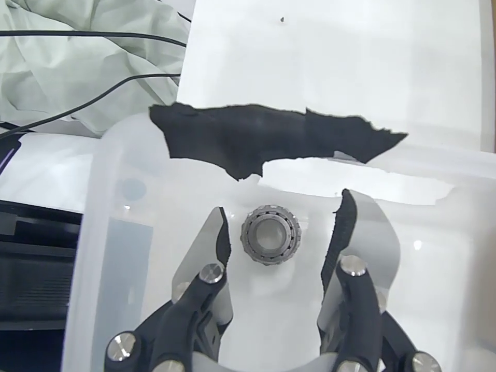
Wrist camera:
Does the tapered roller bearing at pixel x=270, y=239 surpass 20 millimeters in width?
Yes.
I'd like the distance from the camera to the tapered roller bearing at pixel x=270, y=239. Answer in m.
Looks like 0.151 meters.
